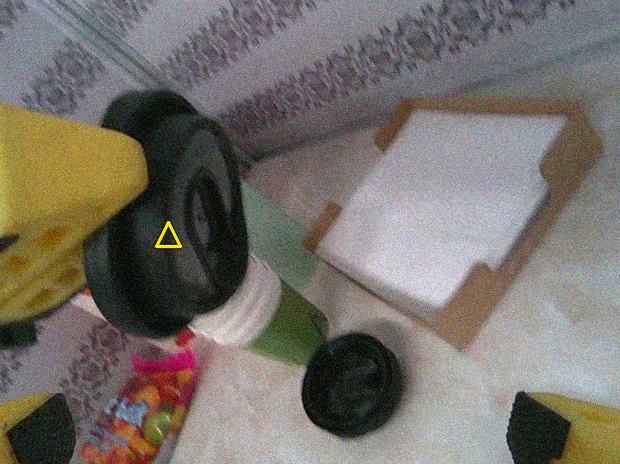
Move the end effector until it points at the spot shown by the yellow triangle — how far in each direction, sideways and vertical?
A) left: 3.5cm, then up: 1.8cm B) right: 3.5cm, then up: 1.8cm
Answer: A
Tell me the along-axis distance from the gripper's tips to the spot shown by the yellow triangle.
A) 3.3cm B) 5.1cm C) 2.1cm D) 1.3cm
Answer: B
